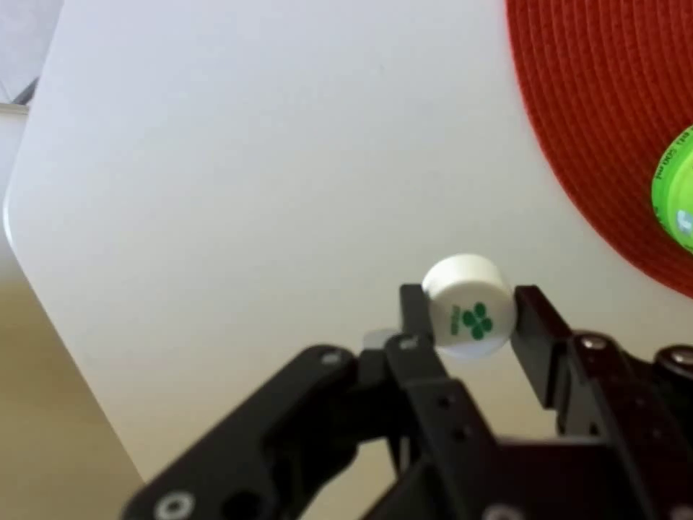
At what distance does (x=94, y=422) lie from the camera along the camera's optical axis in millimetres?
653

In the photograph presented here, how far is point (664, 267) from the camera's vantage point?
0.821 feet

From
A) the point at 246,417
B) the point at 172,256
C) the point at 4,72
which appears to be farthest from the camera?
the point at 4,72

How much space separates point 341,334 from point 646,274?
0.523ft

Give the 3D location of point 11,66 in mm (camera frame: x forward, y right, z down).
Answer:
(986, -597, -345)

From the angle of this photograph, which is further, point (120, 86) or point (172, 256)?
point (172, 256)

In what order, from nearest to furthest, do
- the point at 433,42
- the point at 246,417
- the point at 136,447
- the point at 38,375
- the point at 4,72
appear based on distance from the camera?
the point at 246,417 < the point at 433,42 < the point at 136,447 < the point at 38,375 < the point at 4,72

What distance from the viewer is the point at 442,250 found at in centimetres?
26.5

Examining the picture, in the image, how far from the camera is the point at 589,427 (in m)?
0.103

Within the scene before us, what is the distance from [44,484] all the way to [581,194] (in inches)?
28.67

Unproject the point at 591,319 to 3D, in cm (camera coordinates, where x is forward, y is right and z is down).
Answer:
(27.0, 12.8, 3.1)

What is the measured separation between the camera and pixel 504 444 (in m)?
0.090

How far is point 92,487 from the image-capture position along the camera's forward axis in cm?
69.0

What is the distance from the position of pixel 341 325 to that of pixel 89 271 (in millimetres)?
139

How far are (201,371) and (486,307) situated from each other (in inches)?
8.11

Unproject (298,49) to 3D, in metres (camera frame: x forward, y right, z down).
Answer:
(0.234, -0.021, -0.092)

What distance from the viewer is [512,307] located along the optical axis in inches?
6.28

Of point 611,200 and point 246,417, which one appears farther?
point 611,200

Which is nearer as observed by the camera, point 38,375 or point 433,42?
point 433,42

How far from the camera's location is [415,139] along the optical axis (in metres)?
0.244

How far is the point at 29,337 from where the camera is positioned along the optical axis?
2.057 feet

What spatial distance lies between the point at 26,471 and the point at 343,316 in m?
0.606

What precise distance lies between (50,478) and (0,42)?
2.469 feet
